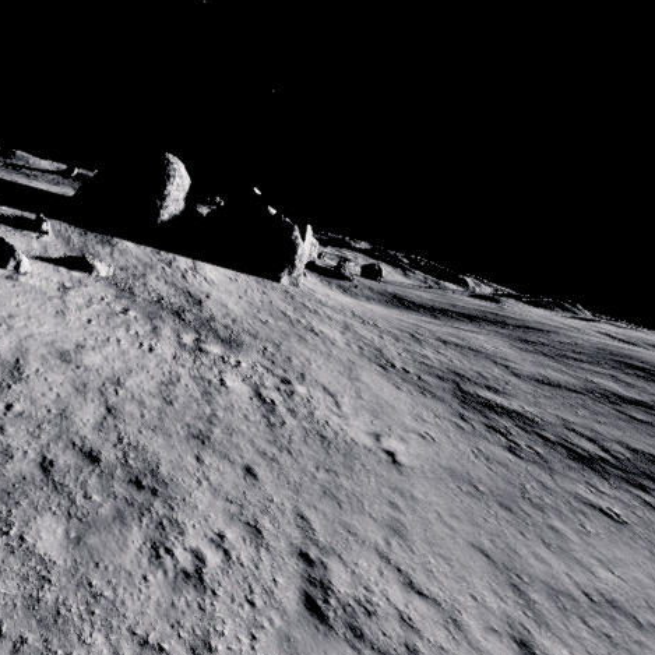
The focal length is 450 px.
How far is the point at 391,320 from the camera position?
45.5m

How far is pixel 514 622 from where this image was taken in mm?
10049

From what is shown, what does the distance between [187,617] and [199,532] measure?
2.05 metres

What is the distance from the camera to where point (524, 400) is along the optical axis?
2956 cm

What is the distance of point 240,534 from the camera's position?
9556 mm

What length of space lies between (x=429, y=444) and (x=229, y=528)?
35.3ft

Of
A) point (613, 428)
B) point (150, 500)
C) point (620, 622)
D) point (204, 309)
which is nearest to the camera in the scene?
point (150, 500)

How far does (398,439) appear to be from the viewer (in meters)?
17.9

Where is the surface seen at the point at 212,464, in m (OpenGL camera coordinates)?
(-3.11, -3.70, -11.67)

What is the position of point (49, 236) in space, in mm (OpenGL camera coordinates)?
(-16077, 5210, -24462)

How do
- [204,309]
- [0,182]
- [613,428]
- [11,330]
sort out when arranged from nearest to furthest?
[11,330], [204,309], [613,428], [0,182]

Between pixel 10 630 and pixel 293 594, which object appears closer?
pixel 10 630

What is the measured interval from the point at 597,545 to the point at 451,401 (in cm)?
1079

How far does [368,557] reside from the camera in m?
10.4

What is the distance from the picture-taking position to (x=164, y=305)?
23281mm

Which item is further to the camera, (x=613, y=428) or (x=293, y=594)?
(x=613, y=428)

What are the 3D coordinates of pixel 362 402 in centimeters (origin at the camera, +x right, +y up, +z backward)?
(151, -348, -2054)

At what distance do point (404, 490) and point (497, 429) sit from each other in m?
10.5

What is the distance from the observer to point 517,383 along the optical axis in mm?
33436

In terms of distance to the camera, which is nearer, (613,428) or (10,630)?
(10,630)

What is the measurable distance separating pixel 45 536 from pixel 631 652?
494 inches

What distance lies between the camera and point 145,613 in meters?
6.90

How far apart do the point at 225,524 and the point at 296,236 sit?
34524 mm
